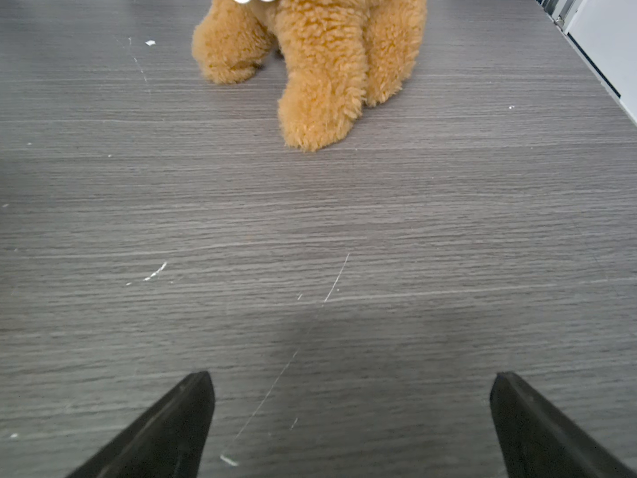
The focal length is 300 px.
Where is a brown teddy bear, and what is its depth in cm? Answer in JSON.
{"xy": [345, 17], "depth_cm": 17.4}
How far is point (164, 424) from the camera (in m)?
0.070
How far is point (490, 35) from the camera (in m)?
0.313
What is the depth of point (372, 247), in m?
0.165
